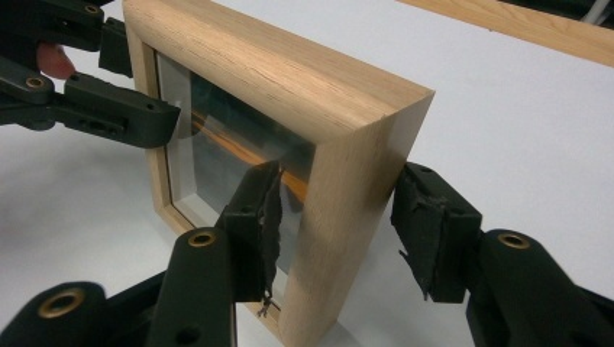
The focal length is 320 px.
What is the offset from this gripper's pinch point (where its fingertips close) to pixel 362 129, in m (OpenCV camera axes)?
(0.004, -0.017, -0.038)

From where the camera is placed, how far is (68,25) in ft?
0.484

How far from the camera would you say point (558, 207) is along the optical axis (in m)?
0.177

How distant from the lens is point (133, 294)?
64 millimetres

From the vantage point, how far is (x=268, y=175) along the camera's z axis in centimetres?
8.7

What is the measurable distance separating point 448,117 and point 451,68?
5.9 cm

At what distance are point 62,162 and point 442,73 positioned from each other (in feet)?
1.009

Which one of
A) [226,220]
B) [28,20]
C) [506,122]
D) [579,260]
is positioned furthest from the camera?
[506,122]

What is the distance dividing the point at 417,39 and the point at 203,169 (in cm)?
23.5

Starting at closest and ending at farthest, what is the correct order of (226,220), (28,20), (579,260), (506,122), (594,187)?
(226,220) < (28,20) < (579,260) < (594,187) < (506,122)

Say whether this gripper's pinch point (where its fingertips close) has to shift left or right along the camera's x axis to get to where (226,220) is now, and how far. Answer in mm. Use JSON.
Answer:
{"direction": "left", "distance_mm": 27}

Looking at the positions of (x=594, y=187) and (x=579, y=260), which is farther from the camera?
(x=594, y=187)

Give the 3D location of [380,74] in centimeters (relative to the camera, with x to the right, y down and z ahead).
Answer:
(1.8, -2.4, 7.6)

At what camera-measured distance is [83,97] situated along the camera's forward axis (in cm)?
11.7

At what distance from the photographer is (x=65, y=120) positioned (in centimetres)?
11.9

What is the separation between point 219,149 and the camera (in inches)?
5.23

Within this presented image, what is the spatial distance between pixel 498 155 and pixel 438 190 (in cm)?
15.3

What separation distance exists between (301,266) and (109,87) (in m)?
0.101

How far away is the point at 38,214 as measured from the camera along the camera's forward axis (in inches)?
8.34

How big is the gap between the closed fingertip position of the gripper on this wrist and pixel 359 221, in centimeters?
3.4

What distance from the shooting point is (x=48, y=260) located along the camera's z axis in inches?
7.48

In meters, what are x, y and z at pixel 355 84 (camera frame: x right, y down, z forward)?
(0.012, -0.021, 0.074)

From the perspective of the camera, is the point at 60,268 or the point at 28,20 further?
the point at 60,268

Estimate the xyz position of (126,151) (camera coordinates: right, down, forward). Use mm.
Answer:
(-138, -17, 240)

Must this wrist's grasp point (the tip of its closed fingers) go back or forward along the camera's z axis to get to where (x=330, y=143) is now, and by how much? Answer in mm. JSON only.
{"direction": "back", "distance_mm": 33}

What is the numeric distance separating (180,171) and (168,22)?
3.59 inches

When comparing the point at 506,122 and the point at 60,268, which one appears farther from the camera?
the point at 506,122
